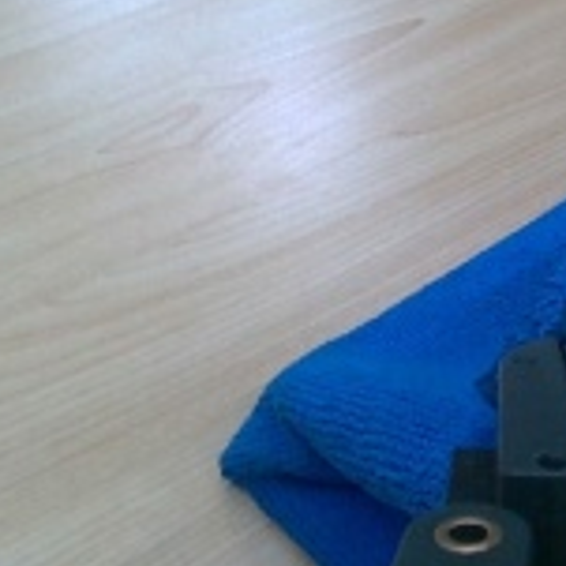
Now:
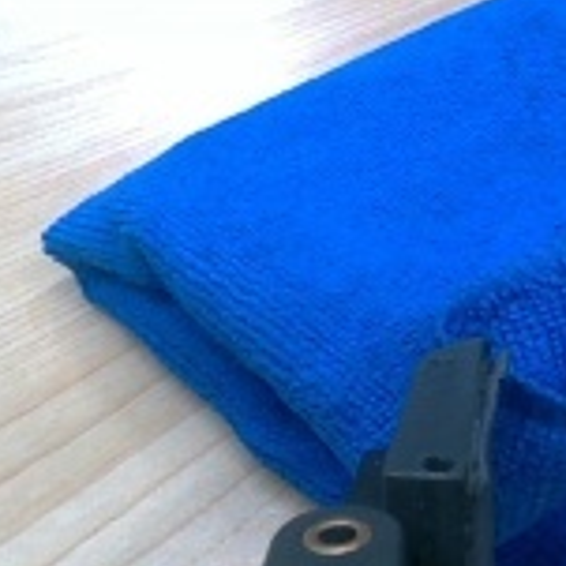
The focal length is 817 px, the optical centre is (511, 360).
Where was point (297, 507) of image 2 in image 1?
out of view
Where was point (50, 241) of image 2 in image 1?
[228, 460]
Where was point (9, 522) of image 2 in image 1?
out of view
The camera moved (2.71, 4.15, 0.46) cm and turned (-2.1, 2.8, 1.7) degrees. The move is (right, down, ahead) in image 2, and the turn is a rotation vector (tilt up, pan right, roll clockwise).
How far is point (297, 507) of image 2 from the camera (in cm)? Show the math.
Match in image 1: out of view, so can't triangulate
Depth by eye ≈ 15.0 cm
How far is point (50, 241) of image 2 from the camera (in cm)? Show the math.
Match in image 1: (228, 460)
Lens distortion: small
Corrected for the turn = (228, 460) rotated by (2.1, -2.8, -1.7) degrees = (186, 440)
Parallax in y = 440 - 241 = 199 px
Pixels from centre = 440 - 360 = 80 px
Depth = (focal length · move down - pixels from centre · move ahead) / parallax = (817 · 4.15 - 80 · 0.46) / 199 = (3390.55 - 36.8) / 199 = 3353.75 / 199 = 16.9 cm
